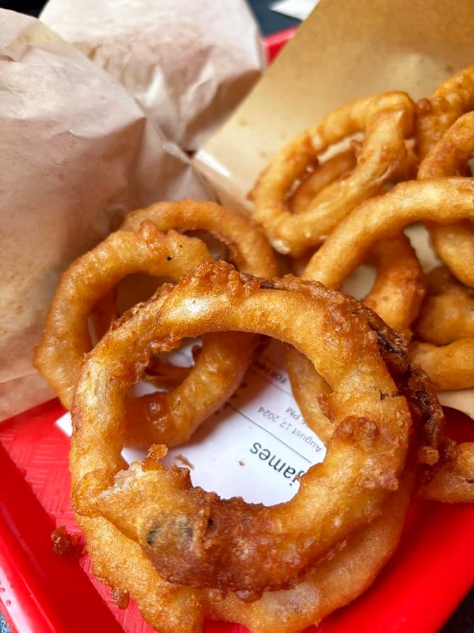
### Check whether the width of the golden fried onion ring at (235, 524) is under 0.14 meters.
yep

### If I'm looking through this camera, how far away is the golden fried onion ring at (235, 524)? (in meters)
roughly 0.209 meters

